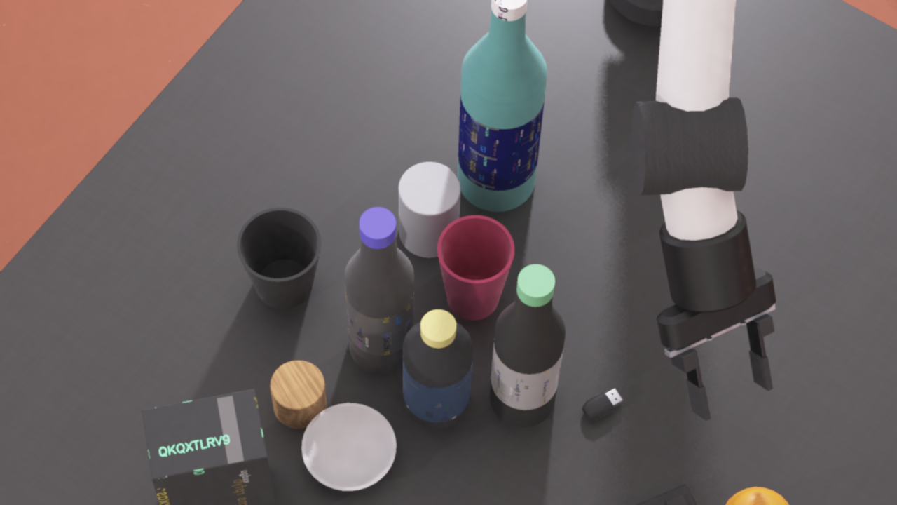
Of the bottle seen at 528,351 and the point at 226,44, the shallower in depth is the bottle seen at 528,351.
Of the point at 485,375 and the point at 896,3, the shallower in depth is the point at 485,375.
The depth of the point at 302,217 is 6 ft.
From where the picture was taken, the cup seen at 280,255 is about 6 ft away.
